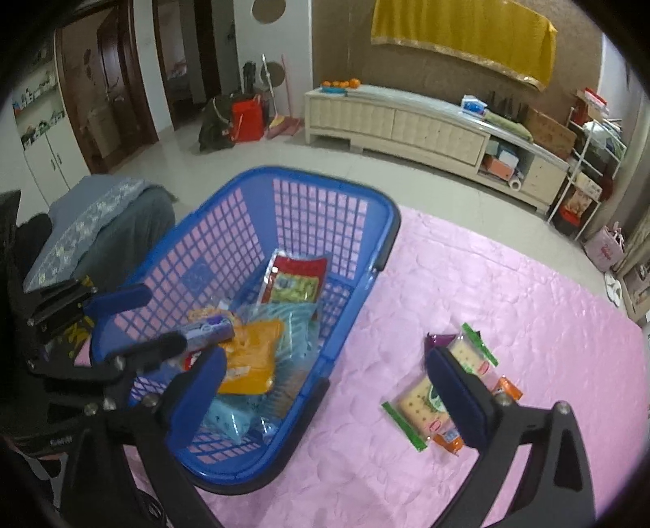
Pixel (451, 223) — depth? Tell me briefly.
0.39 metres, roughly.
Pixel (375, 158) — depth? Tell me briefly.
1.42 metres, roughly.
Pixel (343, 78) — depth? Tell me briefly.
1.39 metres, roughly.
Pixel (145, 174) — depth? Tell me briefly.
1.51 metres, roughly.
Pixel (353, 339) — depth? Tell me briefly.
0.27 metres, roughly.
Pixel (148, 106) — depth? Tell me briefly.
1.63 metres, roughly.
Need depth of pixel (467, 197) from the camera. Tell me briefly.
1.20 metres.
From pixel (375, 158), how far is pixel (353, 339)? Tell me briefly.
Around 1.44 metres, point to point.
